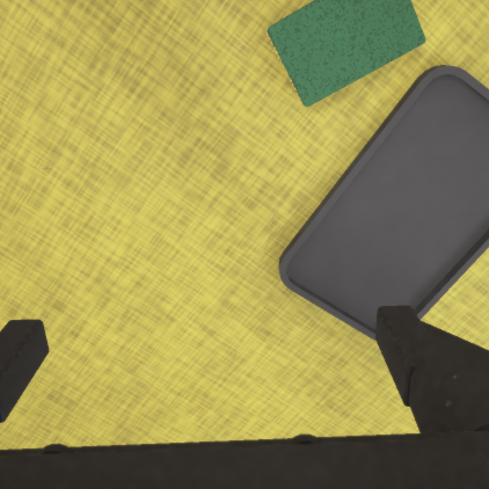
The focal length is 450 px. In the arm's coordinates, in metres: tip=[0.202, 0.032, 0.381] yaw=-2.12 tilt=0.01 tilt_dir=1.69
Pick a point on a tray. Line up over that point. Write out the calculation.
Tray: at (420, 201)
Where the gripper would land: (239, 121)
Error right in the picture ~ 0.164 m
Error up in the picture ~ -0.078 m
Picture right, in the arm's axes = (cos(yaw), sin(yaw)) = (cos(-2.12), sin(-2.12)) = (-0.522, -0.853)
Picture up, in the arm's axes = (-sin(yaw), cos(yaw)) = (0.853, -0.522)
Move = error right * picture right + error up * picture up = 0.164 * (-0.522, -0.853) + (-0.078) * (0.853, -0.522) = (-0.152, -0.099) m
Goal = tip + move = (0.202, 0.032) + (-0.152, -0.099) = (0.050, -0.067) m
Length of the move = sqrt((-0.152)**2 + (-0.099)**2) = 0.181 m
Lined up before the move (within 0.02 m)? 0.181 >= 0.02, so no
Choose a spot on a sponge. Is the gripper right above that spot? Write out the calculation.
Sponge: at (347, 33)
Where the gripper would land: (239, 121)
Error right in the picture ~ 0.086 m
Error up in the picture ~ 0.069 m
Picture right, in the arm's axes = (cos(yaw), sin(yaw)) = (cos(-2.12), sin(-2.12)) = (-0.522, -0.853)
Picture up, in the arm's axes = (-sin(yaw), cos(yaw)) = (0.853, -0.522)
Move = error right * picture right + error up * picture up = 0.086 * (-0.522, -0.853) + 0.069 * (0.853, -0.522) = (0.014, -0.109) m
Goal = tip + move = (0.202, 0.032) + (0.014, -0.109) = (0.216, -0.077) m
Length of the move = sqrt(0.014**2 + (-0.109)**2) = 0.110 m
Lined up (within 0.02 m)? 0.110 >= 0.02, so no
